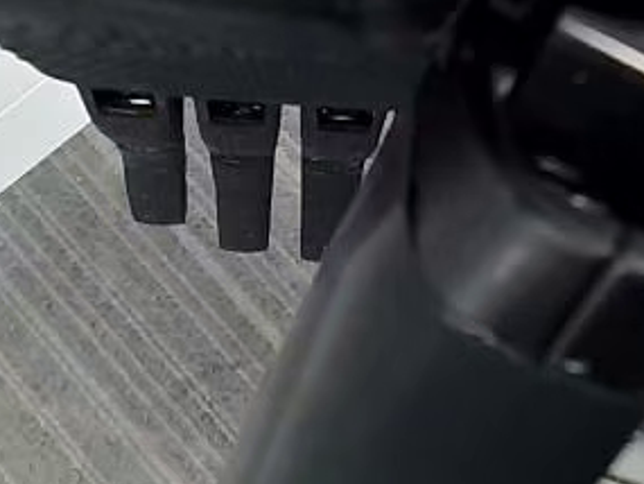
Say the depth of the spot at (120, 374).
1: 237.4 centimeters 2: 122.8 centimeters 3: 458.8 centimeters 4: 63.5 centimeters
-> 4
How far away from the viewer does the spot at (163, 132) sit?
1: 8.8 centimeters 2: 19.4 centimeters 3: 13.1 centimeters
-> 3
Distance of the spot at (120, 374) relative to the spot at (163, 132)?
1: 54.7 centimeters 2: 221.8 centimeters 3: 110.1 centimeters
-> 1
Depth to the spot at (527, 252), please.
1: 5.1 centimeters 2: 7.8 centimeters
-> 1
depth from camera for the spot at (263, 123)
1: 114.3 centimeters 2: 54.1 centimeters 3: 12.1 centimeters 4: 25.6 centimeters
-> 3
